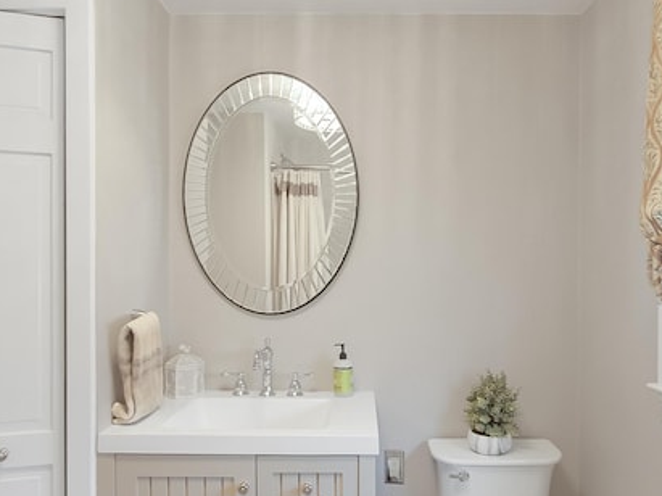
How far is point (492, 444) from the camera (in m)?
1.817
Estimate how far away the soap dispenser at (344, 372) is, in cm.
193.8
